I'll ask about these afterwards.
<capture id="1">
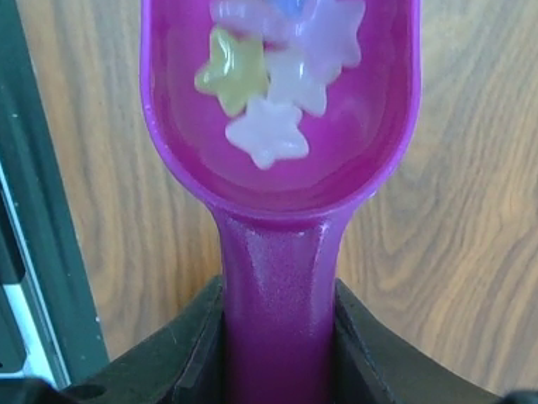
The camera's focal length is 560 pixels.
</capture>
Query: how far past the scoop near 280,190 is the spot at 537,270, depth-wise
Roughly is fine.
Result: My estimate is 21cm.
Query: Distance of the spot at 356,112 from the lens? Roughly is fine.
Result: Approximately 11cm.
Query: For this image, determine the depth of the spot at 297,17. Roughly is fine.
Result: It's 11cm away.
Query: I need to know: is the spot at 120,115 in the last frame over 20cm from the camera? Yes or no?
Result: Yes.
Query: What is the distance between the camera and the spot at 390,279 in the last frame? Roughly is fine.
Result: I'd say 32cm.
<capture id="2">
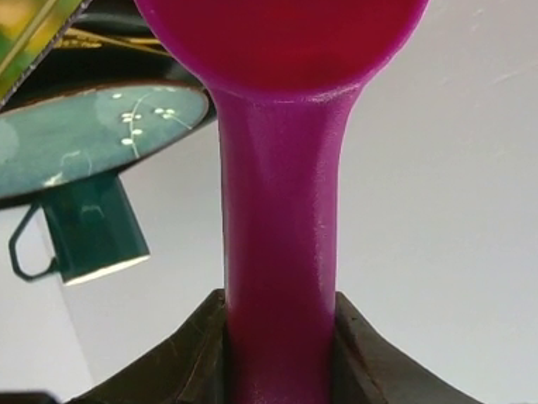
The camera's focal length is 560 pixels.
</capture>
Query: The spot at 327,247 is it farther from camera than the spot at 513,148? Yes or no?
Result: No.
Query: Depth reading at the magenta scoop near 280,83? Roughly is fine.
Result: The magenta scoop near 280,83 sits about 9cm away.
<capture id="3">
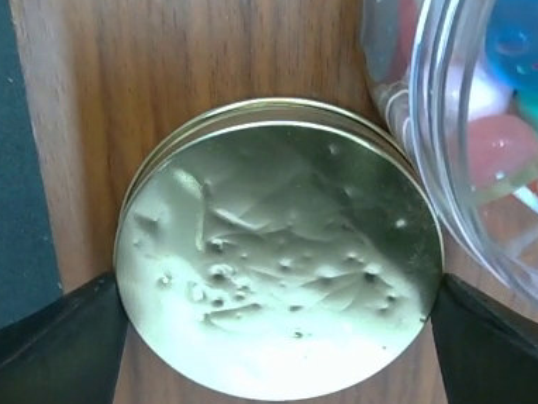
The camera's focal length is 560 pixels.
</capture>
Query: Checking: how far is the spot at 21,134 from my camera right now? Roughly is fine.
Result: 14cm.
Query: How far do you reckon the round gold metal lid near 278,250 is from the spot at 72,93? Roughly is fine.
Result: roughly 6cm
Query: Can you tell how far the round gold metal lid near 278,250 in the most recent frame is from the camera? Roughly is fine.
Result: Roughly 13cm from the viewpoint.
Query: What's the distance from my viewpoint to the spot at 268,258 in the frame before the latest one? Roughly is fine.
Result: Around 10cm.
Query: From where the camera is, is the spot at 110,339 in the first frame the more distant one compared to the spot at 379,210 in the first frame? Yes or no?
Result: Yes.
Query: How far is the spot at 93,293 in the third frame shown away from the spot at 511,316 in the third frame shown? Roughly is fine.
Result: Estimated: 9cm.
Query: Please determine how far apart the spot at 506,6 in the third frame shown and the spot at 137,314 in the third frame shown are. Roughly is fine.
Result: 11cm
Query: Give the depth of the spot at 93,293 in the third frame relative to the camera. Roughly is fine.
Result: Approximately 13cm.
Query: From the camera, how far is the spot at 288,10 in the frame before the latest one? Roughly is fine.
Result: Maybe 8cm.
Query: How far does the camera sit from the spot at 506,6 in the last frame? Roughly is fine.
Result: About 8cm.
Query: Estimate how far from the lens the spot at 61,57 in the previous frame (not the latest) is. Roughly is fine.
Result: The camera is 30cm from the spot at 61,57 in the previous frame (not the latest).
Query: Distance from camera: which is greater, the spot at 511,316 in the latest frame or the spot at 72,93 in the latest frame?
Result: The spot at 72,93 in the latest frame, I'd say.
